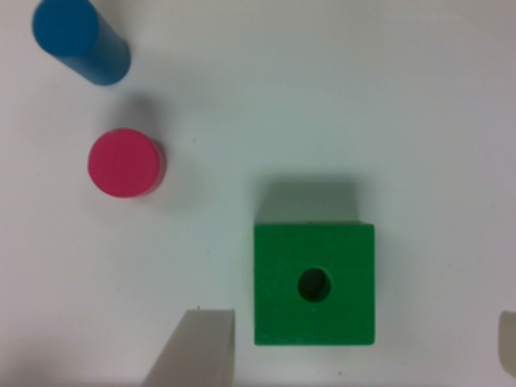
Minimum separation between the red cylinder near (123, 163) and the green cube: 5.4 centimetres
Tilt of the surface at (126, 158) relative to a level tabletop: 1 deg
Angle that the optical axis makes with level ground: 89 deg
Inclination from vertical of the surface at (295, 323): 89 deg
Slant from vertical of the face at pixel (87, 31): 86 deg
